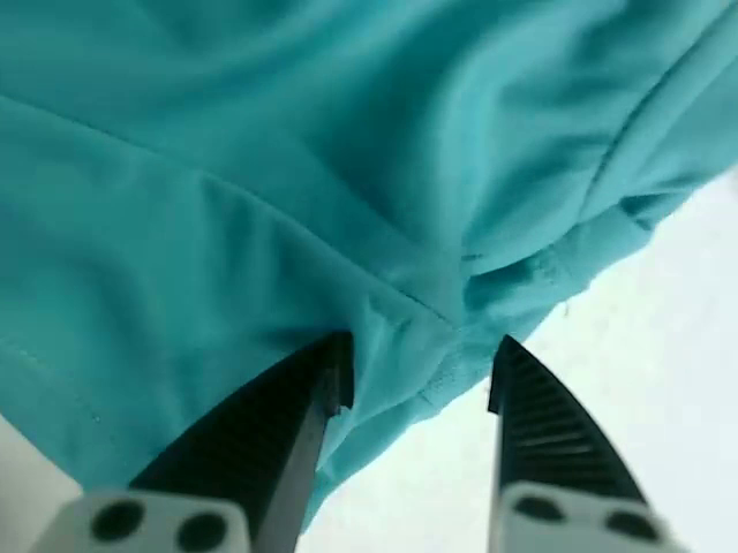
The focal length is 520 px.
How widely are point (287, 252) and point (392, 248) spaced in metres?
0.026

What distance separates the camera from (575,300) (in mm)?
146

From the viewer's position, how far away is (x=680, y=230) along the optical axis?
146mm

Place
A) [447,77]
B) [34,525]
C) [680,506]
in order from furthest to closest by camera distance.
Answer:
1. [680,506]
2. [34,525]
3. [447,77]

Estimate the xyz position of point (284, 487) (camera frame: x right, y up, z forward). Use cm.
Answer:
(-1.6, -3.5, 8.7)

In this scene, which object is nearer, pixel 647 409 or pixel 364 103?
pixel 364 103

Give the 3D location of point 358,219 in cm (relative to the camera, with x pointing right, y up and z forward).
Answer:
(-0.6, 1.4, 12.7)

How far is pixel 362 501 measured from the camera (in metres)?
0.154

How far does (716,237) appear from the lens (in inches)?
5.81

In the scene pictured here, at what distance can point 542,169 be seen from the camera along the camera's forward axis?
124 mm

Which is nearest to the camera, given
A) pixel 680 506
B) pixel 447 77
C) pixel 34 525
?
pixel 447 77

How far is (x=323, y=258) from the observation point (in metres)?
0.129

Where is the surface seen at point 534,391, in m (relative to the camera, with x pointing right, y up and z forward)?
(0.032, -0.024, 0.108)

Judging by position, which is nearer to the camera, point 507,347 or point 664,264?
point 507,347

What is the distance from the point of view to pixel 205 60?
0.113 metres

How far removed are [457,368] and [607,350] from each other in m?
0.047

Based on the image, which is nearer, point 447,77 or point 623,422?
point 447,77

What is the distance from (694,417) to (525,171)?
0.100 metres

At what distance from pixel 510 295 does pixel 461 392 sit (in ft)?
0.101

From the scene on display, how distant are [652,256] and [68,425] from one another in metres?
0.162

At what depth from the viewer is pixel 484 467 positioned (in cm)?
15.6

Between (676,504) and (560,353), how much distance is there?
71mm

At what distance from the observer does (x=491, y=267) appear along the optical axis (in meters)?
0.130
